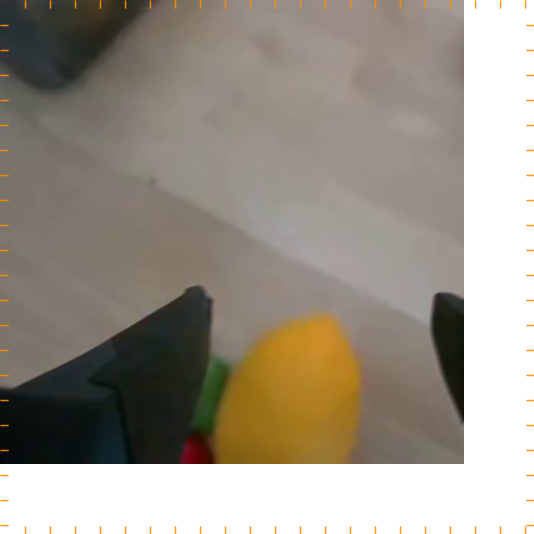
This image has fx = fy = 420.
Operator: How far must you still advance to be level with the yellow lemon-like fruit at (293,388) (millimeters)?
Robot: approx. 31 millimeters
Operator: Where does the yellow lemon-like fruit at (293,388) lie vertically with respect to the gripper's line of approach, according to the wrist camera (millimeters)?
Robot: down by 54 millimeters
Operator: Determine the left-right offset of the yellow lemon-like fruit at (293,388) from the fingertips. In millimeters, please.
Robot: left by 9 millimeters
